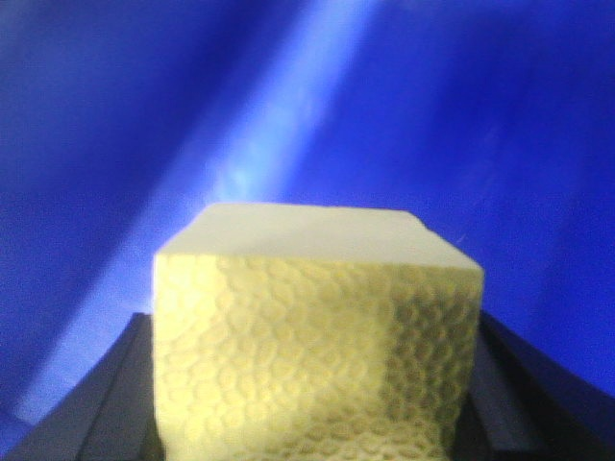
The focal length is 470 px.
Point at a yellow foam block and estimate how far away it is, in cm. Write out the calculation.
Pixel: (314, 327)
Endpoints: (154, 332), (475, 332)
Size in the image = 475 − 154 = 321 px
True size ≈ 5.4 cm
Depth = focal length × true size / size in the image = 470 × 5.4 / 321 = 7.9 cm
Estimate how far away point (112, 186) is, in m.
0.32
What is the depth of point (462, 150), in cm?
33.6
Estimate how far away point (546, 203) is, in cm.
32.2
